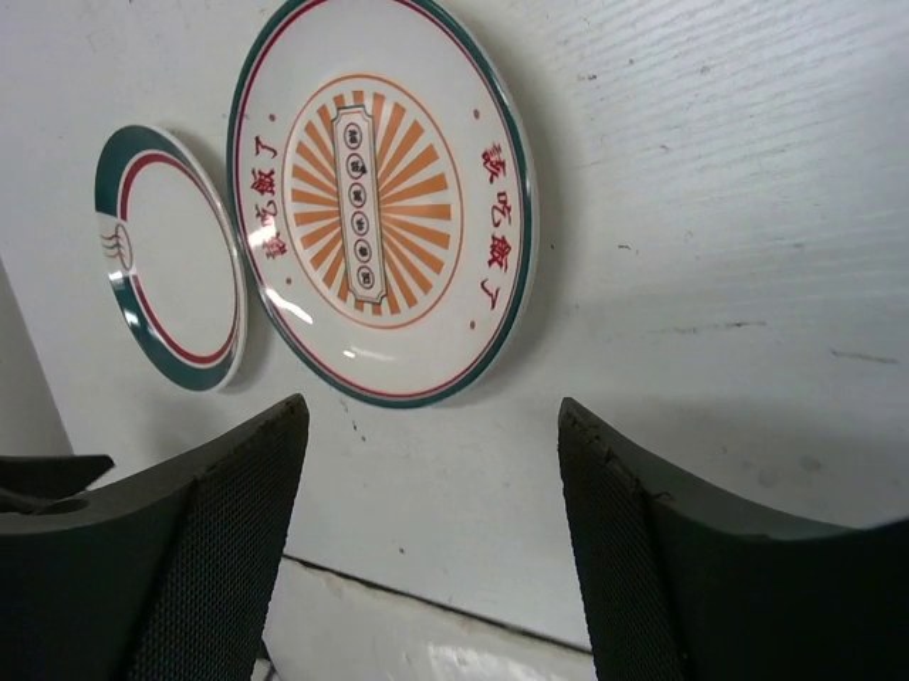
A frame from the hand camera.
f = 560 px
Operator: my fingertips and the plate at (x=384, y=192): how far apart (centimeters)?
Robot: 13.3 cm.
